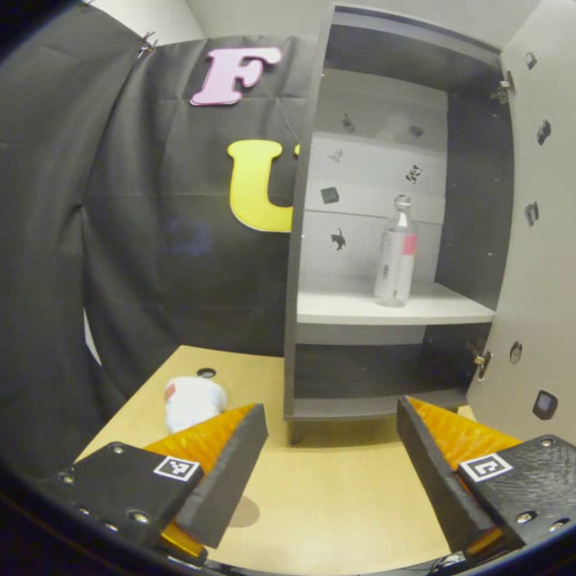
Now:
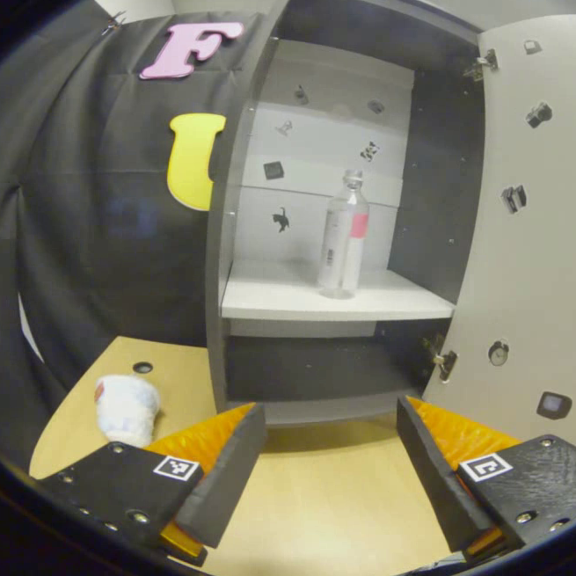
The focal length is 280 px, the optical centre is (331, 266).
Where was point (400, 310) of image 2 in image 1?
[446, 316]
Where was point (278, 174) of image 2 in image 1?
[334, 198]
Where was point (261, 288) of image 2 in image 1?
[326, 299]
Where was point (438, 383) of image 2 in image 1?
[477, 382]
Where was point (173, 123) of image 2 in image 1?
[231, 149]
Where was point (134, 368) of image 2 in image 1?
[198, 373]
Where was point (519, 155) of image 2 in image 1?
[541, 175]
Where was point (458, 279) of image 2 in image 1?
[497, 288]
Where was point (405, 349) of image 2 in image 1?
[451, 352]
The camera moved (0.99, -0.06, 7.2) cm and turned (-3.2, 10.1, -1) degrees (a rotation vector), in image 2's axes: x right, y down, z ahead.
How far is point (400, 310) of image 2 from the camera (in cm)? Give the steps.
Match in image 1: (446, 316)
Lens distortion: too large to triangulate
Depth by eye ≈ 38.2 cm
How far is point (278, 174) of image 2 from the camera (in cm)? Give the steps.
Match in image 1: (334, 198)
Lens distortion: too large to triangulate
Depth by eye ≈ 55.6 cm
